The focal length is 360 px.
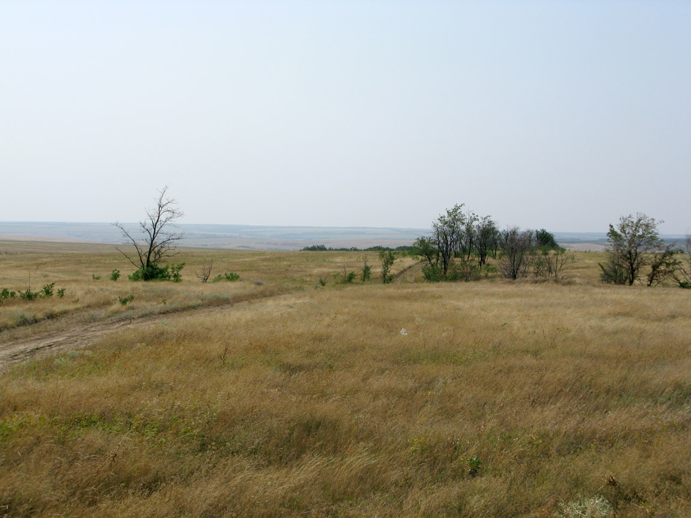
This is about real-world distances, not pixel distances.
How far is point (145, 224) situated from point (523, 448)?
114ft

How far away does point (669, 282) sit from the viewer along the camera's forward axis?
131 ft

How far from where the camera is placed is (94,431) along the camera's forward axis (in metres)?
4.98

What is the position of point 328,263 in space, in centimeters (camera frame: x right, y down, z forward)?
(-285, 73, 6288)

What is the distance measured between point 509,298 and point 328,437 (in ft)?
66.5

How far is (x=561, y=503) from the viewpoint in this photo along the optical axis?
13.6 feet

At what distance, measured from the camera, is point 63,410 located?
18.2ft

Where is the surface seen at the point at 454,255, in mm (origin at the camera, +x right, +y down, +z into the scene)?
(15550, -514, 51938)

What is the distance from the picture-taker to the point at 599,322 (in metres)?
14.8

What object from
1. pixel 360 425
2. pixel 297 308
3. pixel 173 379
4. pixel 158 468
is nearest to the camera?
pixel 158 468

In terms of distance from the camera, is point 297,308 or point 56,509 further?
point 297,308

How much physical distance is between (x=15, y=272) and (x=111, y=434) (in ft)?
142

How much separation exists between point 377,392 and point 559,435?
124 inches

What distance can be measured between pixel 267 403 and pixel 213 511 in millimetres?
2358

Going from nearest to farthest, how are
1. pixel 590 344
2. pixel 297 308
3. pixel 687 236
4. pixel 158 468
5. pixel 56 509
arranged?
pixel 56 509, pixel 158 468, pixel 590 344, pixel 297 308, pixel 687 236

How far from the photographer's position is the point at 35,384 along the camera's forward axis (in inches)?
264

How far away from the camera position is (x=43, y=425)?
16.5 ft

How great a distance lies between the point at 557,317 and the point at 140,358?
1584 cm

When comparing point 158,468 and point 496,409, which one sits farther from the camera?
point 496,409

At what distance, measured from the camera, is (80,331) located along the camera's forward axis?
13820 millimetres

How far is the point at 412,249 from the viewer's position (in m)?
47.1

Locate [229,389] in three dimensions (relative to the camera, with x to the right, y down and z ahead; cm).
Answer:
(-214, 241, 675)

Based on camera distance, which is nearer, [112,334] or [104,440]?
[104,440]
